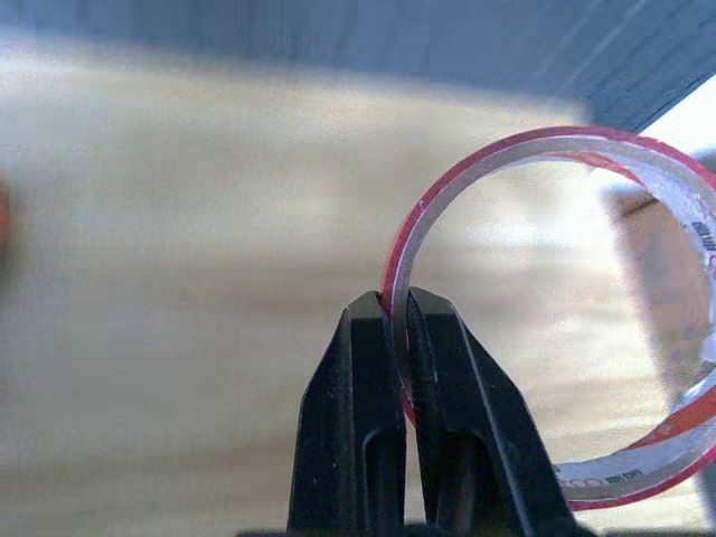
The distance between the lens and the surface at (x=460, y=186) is 93 mm.
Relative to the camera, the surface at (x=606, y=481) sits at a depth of 91 mm.
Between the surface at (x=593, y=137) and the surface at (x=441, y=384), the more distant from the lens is the surface at (x=593, y=137).
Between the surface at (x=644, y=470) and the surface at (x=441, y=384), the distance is 58 mm.
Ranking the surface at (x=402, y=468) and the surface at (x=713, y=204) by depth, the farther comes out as the surface at (x=713, y=204).
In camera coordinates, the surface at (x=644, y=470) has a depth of 91 mm.
